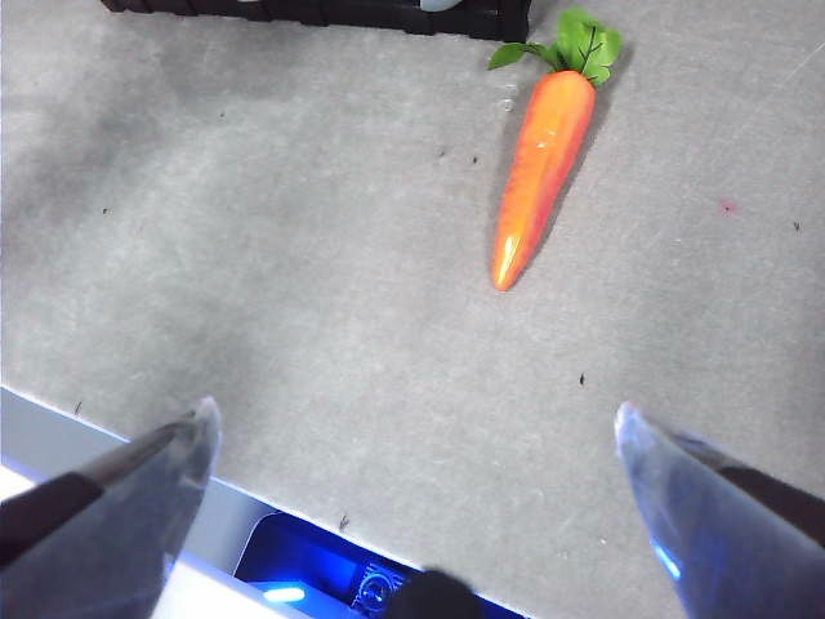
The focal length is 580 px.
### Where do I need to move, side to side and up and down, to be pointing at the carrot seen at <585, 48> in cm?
right by 10.3 cm, then up by 9.2 cm

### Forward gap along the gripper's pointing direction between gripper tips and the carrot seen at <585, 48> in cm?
28.7 cm

